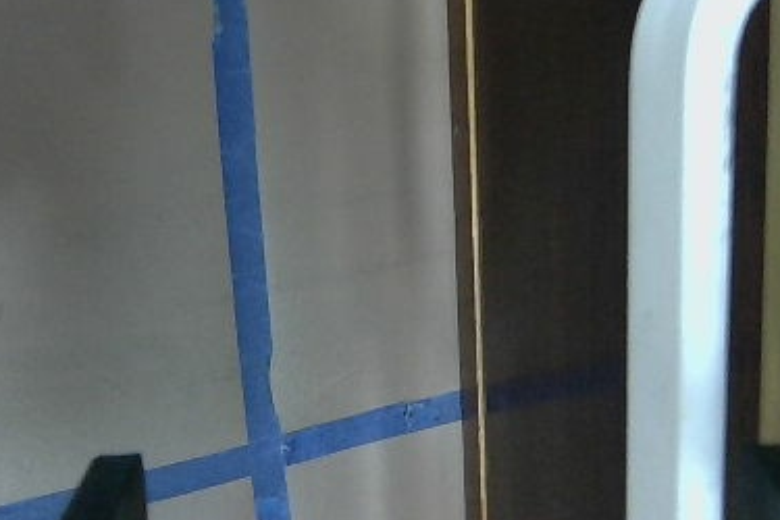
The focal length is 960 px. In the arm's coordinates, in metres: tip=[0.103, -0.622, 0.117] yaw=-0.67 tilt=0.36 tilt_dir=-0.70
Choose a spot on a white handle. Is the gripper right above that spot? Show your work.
White handle: pixel (674, 290)
Where the gripper would land: (254, 281)
Error right in the image ≈ 0.021 m
Error up in the image ≈ 0.038 m
Image right, in the arm's axes = (cos(yaw), sin(yaw)) = (cos(-0.67), sin(-0.67)) = (0.784, -0.621)
Image up, in the arm's axes = (-sin(yaw), cos(yaw)) = (0.621, 0.784)
Move = error right × image right + error up × image up = 0.021 × (0.784, -0.621) + 0.038 × (0.621, 0.784) = (0.040, 0.017) m
Target = tip + move = (0.103, -0.622) + (0.040, 0.017) = (0.143, -0.605) m
Length of the move = √(0.040² + 0.017²) = 0.043 m
Lined up (within 0.02 m)? 0.043 ≥ 0.02, so no
